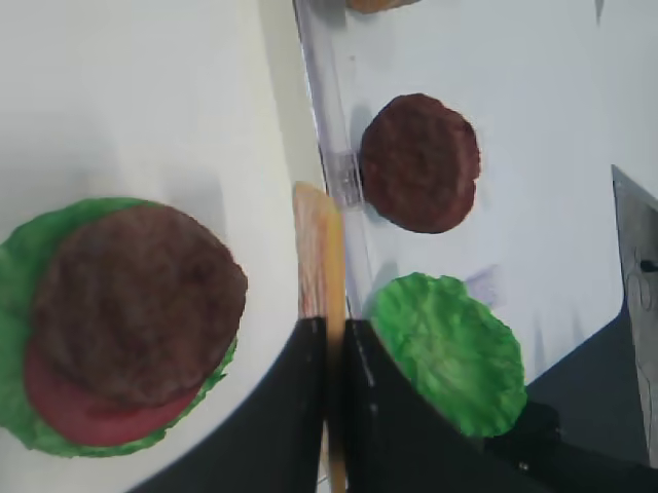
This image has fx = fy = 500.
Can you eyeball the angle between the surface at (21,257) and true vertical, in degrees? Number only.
84
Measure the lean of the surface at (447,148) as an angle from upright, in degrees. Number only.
1
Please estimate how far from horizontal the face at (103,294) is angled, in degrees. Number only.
3
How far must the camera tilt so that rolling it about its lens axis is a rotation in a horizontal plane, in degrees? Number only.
38
